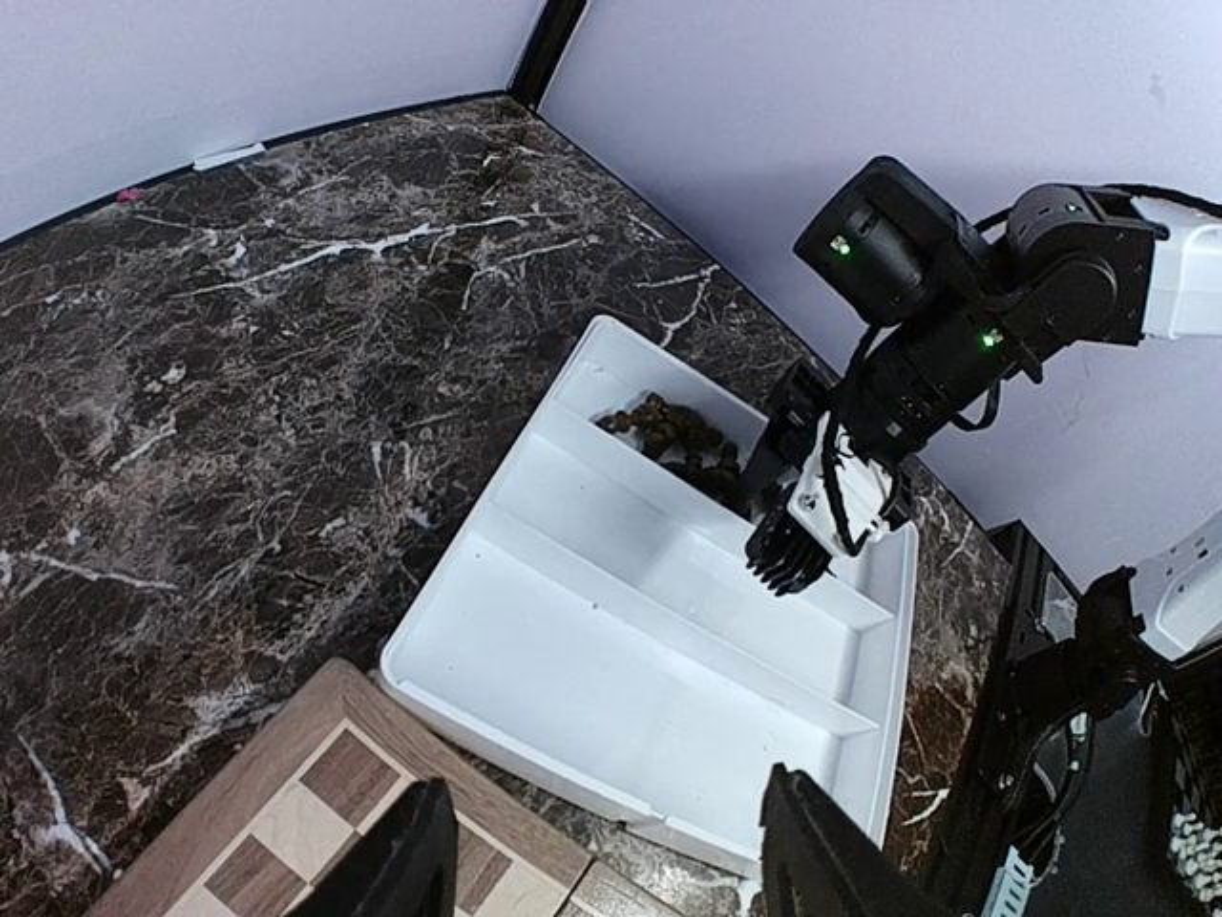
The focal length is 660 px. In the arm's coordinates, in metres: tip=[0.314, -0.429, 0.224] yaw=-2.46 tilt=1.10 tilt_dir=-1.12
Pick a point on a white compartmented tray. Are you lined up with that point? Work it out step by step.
White compartmented tray: pixel (592, 639)
Going straight down, the gripper lands at: (410, 843)
Offset right in the image: about 0.085 m
Offset up in the image: about 0.111 m
Image right, in the arm's axes = (cos(yaw), sin(yaw)) = (cos(-2.46), sin(-2.46)) = (-0.777, -0.630)
Image up, in the arm's axes = (-sin(yaw), cos(yaw)) = (0.630, -0.777)
Move = offset right * image right + offset up * image up = 0.085 * (-0.777, -0.630) + 0.111 * (0.630, -0.777) = (0.004, -0.140) m
New position = tip + move = (0.314, -0.429) + (0.004, -0.140) = (0.318, -0.569) m
Distance to move = sqrt(0.004^2 + (-0.140)^2) = 0.140 m
Lined up (within 0.02 m)? 0.140 >= 0.02, so no
